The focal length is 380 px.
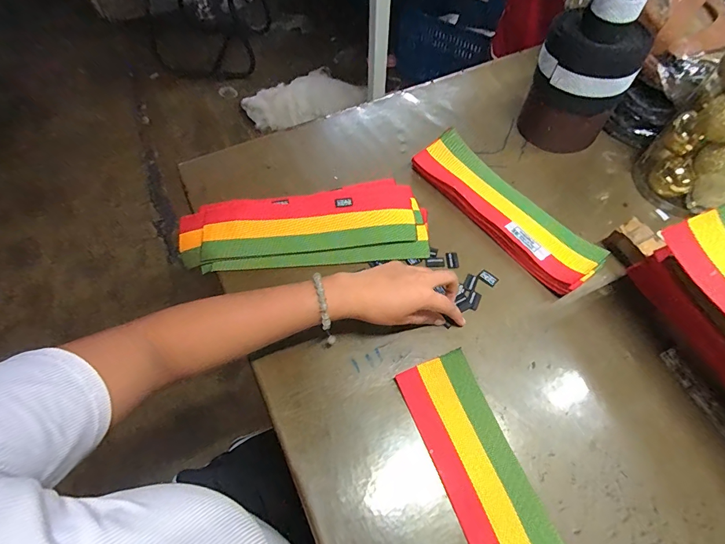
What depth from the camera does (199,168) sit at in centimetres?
59.9

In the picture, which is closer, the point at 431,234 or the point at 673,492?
the point at 673,492

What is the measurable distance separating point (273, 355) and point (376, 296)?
0.474 ft

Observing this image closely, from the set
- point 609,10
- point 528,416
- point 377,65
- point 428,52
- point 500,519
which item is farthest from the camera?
point 428,52

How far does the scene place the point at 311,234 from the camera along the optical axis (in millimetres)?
518

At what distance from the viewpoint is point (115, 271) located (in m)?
1.44

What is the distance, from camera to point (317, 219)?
52.4cm

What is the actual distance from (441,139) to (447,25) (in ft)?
5.49

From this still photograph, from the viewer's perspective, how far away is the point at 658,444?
0.40 meters

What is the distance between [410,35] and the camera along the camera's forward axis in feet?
6.21

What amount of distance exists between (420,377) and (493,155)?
0.38 m

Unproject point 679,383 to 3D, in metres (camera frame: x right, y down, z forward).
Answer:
(0.354, 0.124, 0.429)

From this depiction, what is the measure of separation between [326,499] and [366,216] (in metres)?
0.33

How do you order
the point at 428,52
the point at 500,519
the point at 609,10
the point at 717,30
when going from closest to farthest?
1. the point at 500,519
2. the point at 609,10
3. the point at 717,30
4. the point at 428,52

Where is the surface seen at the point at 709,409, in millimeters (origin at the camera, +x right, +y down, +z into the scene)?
(366, 145, 405)

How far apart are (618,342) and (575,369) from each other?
6.7 centimetres

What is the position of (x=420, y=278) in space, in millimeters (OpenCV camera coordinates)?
(62, 7, 415)

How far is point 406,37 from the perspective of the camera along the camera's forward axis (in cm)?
188.9

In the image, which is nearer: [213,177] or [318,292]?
[318,292]

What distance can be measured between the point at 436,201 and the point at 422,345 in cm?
22.2

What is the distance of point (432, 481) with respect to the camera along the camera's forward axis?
0.38 meters

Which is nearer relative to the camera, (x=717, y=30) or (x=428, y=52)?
(x=717, y=30)

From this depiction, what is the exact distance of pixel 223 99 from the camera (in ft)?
6.19
